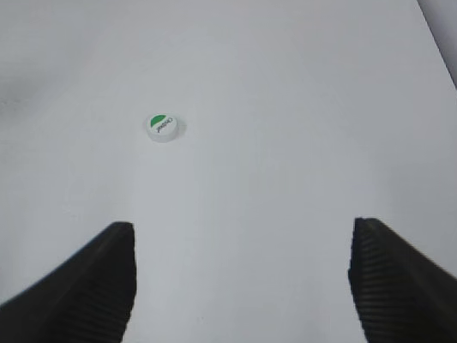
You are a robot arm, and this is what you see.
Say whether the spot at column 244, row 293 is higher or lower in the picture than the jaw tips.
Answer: Lower.
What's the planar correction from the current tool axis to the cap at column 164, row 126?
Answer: 7.8cm left; 6.8cm down.
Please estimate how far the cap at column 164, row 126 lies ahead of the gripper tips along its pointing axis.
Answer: 30.7cm.
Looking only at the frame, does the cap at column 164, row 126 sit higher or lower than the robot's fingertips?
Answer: Higher.
